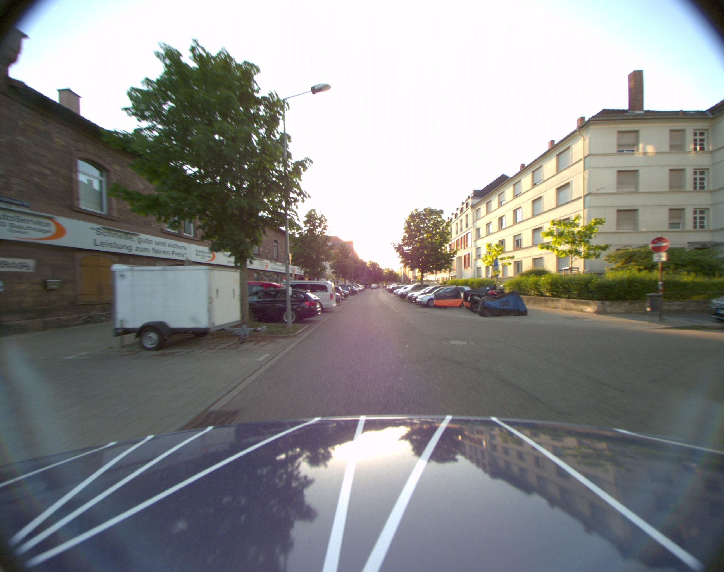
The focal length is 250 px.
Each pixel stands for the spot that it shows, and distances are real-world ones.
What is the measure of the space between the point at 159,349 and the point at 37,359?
2.72 metres

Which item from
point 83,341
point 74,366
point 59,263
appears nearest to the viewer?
point 74,366

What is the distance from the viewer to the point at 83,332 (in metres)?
9.08

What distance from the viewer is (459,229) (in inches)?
1897

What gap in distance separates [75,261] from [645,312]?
23.2 m

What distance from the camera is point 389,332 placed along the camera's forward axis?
8699 millimetres

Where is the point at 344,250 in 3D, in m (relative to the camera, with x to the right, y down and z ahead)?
(-3.41, -7.01, 46.43)

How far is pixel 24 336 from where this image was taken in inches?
315

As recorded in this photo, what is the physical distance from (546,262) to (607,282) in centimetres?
1501

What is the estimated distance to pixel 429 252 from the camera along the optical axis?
23093 mm

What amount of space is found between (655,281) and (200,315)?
17.6 metres

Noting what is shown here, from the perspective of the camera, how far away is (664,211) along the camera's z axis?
19.6 metres

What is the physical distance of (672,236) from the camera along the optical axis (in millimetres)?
19595

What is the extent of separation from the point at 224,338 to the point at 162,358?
141 cm

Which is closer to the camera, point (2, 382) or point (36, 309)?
point (2, 382)

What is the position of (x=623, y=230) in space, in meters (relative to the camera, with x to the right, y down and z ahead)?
(20.33, -4.52, 19.89)

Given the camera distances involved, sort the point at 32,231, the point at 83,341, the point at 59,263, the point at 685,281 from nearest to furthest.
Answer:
the point at 83,341 < the point at 32,231 < the point at 59,263 < the point at 685,281

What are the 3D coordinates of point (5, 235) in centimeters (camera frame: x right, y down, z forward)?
(-1067, -158, 758)

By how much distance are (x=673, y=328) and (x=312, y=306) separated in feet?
43.1

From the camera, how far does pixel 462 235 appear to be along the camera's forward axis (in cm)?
4712

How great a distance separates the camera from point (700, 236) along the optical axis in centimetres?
1959

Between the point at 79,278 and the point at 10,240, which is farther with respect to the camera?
the point at 79,278

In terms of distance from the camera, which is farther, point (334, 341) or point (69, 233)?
point (69, 233)
